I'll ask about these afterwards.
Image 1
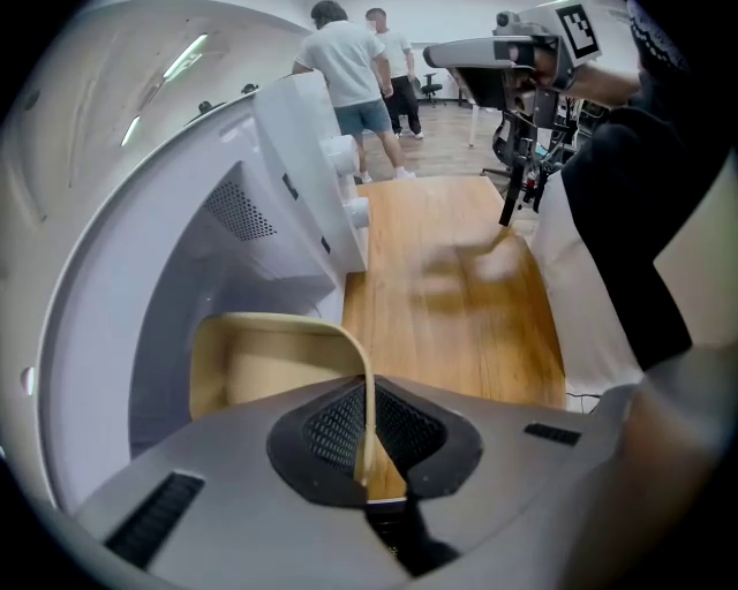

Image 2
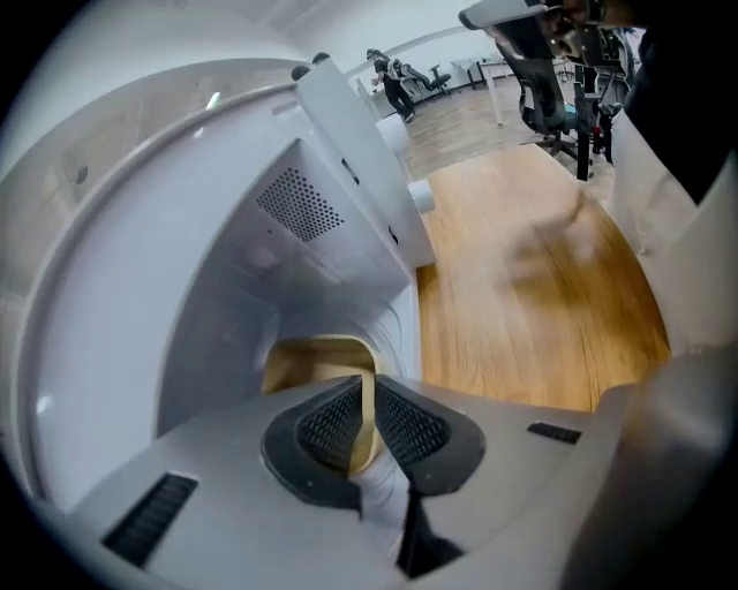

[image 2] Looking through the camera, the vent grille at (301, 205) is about 12 centimetres away.
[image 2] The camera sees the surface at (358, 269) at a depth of 19 centimetres.
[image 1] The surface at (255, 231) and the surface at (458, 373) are 27 centimetres apart.
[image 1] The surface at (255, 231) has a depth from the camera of 13 centimetres.
